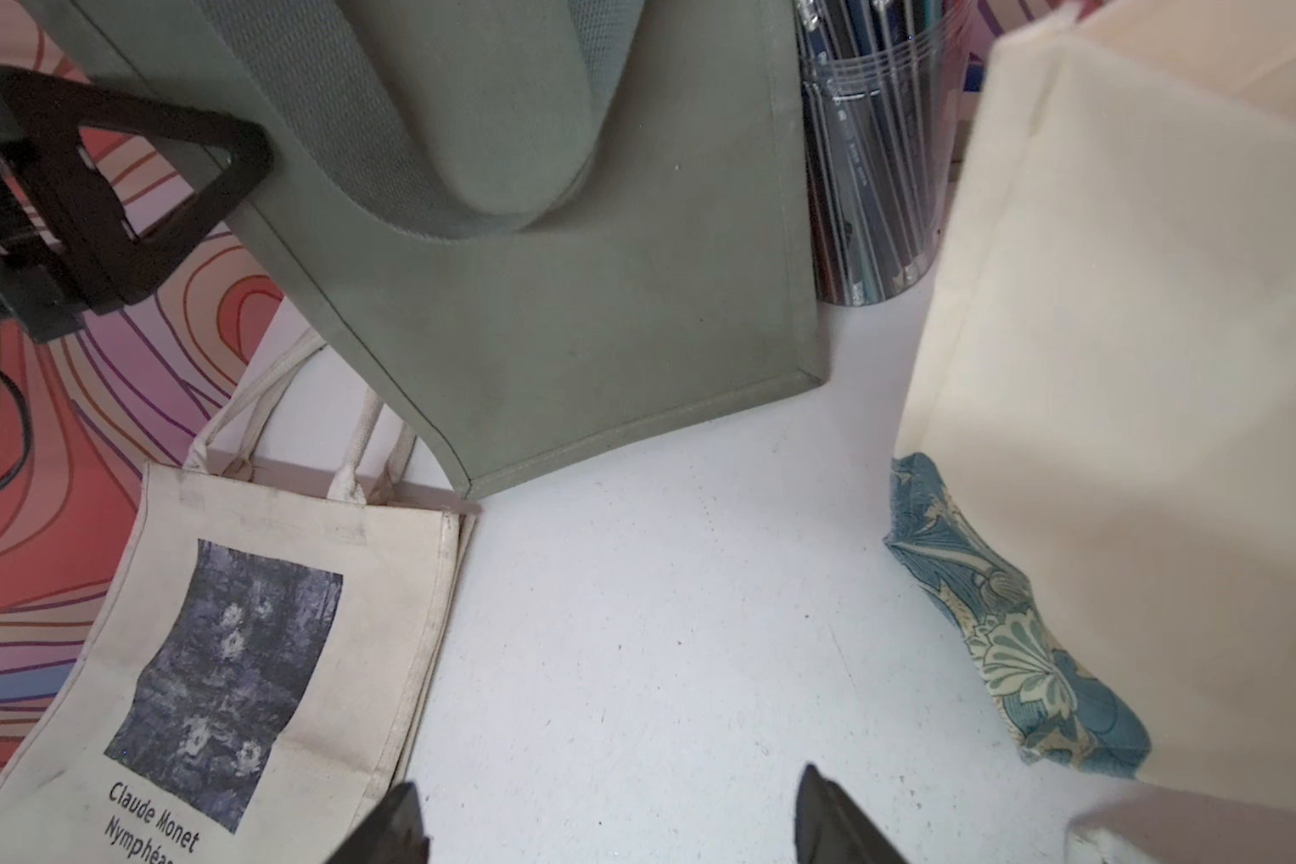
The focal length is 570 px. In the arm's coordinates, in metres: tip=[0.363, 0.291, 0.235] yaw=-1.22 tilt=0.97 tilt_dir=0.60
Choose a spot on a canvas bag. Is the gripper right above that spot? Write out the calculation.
Canvas bag: at (1180, 416)
Going straight down, the gripper lands at: (774, 800)
Offset right in the picture ≈ 0.105 m
Offset up in the picture ≈ 0.064 m
Picture right, in the arm's axes = (cos(yaw), sin(yaw)) = (cos(-1.22), sin(-1.22)) = (0.344, -0.939)
Picture up, in the arm's axes = (-sin(yaw), cos(yaw)) = (0.939, 0.344)
Move = offset right · picture right + offset up · picture up = 0.105 · (0.344, -0.939) + 0.064 · (0.939, 0.344) = (0.096, -0.077) m
New position = tip + move = (0.363, 0.291) + (0.096, -0.077) = (0.459, 0.214) m
Distance to move = √(0.096² + (-0.077)²) = 0.123 m
Lined up (within 0.02 m)? 0.123 ≥ 0.02, so no
